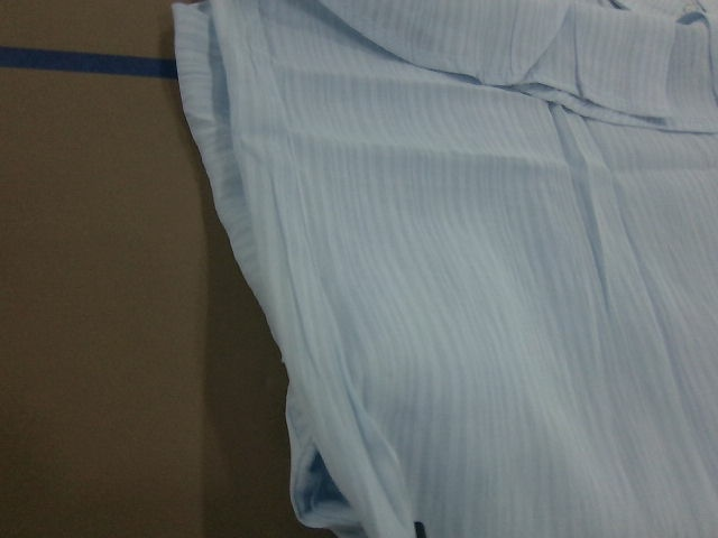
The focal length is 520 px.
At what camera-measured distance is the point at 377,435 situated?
0.550 ft

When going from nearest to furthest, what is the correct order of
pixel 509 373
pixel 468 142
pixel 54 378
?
pixel 54 378 < pixel 509 373 < pixel 468 142

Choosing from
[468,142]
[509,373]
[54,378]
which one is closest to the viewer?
[54,378]

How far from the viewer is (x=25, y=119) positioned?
205 mm

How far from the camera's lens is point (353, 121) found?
23.9 cm

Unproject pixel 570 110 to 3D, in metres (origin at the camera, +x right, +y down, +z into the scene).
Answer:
(0.112, -0.086, 0.278)

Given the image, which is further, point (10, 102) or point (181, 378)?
point (10, 102)

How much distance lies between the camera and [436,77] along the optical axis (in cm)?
26.2

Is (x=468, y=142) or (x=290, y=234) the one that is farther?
(x=468, y=142)

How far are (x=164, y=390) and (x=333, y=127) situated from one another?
5.17 inches

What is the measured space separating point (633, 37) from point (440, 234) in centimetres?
18.7

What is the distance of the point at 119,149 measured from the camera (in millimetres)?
209

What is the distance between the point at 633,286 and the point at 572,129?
0.089 metres

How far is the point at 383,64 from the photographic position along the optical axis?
0.841 feet

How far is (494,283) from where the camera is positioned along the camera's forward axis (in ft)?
0.733

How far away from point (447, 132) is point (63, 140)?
0.541ft

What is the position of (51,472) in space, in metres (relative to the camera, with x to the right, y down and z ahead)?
(-0.097, 0.063, 0.163)

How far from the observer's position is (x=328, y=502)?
0.164 m

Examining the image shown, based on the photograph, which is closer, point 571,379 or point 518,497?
point 518,497

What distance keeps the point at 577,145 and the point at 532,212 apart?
5.4 centimetres

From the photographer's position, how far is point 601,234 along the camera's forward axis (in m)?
0.246

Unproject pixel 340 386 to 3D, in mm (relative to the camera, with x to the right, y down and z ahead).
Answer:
(-6, 37, 171)
